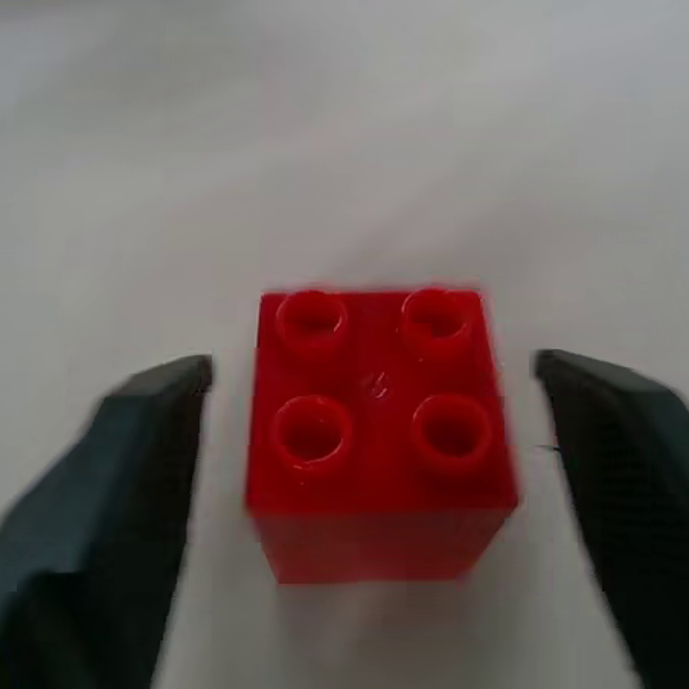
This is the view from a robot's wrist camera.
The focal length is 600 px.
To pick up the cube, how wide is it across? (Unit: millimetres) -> 33mm
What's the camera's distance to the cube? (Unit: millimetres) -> 81mm
